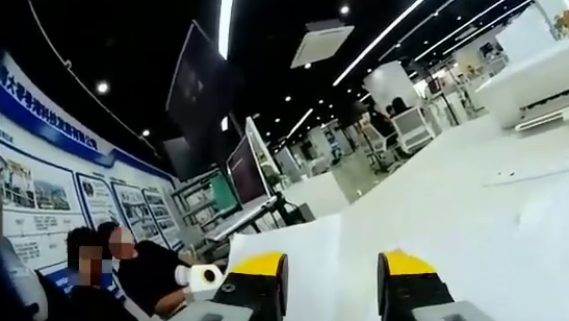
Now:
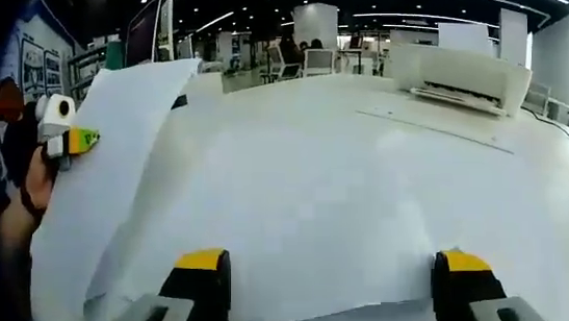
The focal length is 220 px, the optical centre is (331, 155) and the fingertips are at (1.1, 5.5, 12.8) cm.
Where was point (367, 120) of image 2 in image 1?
[500, 192]
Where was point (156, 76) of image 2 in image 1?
[305, 236]
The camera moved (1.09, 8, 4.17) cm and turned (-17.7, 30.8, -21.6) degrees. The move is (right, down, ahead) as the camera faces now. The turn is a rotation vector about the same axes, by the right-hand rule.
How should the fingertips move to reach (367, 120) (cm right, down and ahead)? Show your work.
Match in image 1: (500, 192)
Lens distortion: too large to triangulate
Estimated depth ≈ 35.4 cm
Right of the camera = (x - centre x) · depth / focal length = (367 - 331) · 35.4 / 220 = 5.8 cm
Down from the camera = (y - centre y) · depth / focal length = (120 - 155) · 35.4 / 220 = -5.6 cm
Offset = (right, down, depth) - fingertips = (5.8, -5.6, 35.4) - (1.1, 5.5, 12.8) = (4.7, -11.1, 22.6) cm
If I closed now, would that point be between the fingertips? no
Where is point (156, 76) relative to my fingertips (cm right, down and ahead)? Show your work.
Match in image 1: (305, 236)
Lens distortion: too large to triangulate
Estimated depth ≈ 17.2 cm
Right of the camera ≈ -19.1 cm
Down from the camera ≈ -8.6 cm
Offset = (right, down, depth) - fingertips = (-19.1, -8.6, 17.2) - (1.1, 5.5, 12.8) = (-20.2, -14.1, 4.4) cm
If I closed now, would that point be between the fingertips? no
